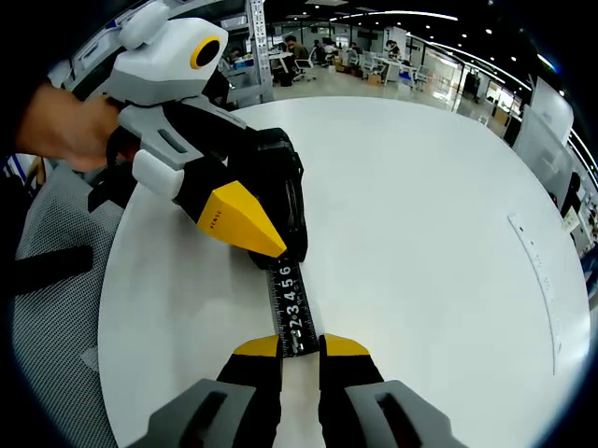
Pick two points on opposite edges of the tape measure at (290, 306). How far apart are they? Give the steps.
Real span ≈ 2.3 cm
Edge pixels: (272, 311), (308, 302)
Apparent span = √((308 − 272)² + (311 − 302)²) = 37 px
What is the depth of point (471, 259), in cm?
15.1
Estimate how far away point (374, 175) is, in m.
0.217
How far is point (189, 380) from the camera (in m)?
0.106
